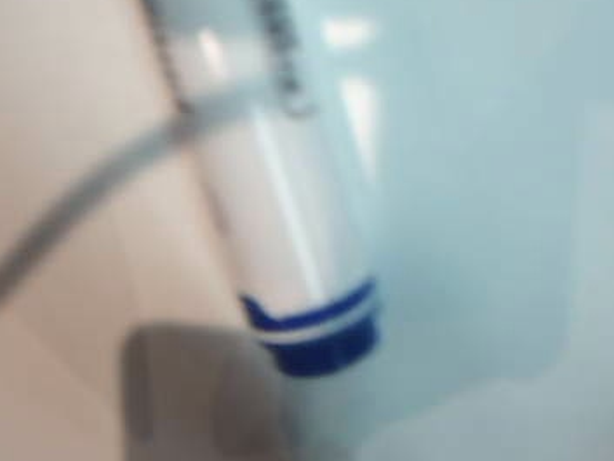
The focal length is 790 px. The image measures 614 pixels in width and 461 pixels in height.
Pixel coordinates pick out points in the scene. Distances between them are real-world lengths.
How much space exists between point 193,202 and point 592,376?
0.05 m

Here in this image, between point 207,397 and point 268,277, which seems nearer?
point 268,277

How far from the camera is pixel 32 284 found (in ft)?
0.36

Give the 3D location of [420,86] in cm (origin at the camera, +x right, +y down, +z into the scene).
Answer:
(1.3, -1.7, 9.1)

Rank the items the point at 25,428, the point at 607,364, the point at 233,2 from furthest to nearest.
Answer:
the point at 25,428 → the point at 607,364 → the point at 233,2

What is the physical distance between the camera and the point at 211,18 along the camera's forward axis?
3.06 inches

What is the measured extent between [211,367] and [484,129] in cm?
4.9

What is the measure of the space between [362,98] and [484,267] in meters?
0.03

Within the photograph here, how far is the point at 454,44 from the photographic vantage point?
0.289 feet

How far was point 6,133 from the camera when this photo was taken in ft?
0.34

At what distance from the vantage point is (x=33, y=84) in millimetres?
100

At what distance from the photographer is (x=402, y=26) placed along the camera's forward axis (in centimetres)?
8.9

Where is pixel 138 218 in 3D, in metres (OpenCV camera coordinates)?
(-0.022, -0.002, 0.104)

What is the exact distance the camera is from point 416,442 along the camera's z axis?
0.11 meters

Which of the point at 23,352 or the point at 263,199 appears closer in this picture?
the point at 263,199

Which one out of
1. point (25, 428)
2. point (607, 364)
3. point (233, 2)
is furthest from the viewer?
point (25, 428)

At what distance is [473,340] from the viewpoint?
0.10 m

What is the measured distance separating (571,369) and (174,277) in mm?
52

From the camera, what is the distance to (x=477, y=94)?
0.09 meters

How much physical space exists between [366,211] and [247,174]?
19mm

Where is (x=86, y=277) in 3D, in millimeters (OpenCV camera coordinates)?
(-30, 6, 109)
